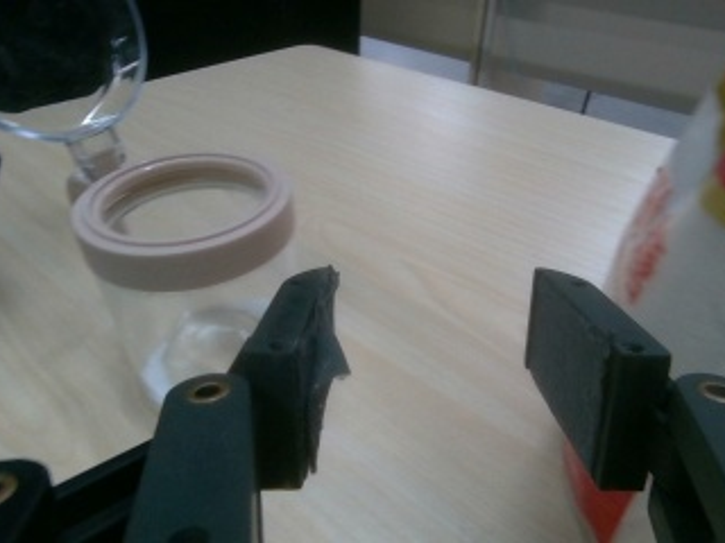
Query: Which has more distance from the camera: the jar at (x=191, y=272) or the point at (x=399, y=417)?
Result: the point at (x=399, y=417)
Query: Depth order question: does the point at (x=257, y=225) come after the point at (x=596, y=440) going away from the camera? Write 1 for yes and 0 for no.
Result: 1
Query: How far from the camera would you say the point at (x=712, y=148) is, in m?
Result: approx. 0.112 m
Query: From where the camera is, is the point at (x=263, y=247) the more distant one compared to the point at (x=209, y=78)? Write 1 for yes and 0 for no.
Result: 0
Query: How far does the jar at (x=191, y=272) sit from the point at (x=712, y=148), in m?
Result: approx. 0.154 m
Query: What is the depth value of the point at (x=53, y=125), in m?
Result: approx. 0.204 m
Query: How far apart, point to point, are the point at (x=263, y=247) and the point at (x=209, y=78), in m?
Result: approx. 0.509 m
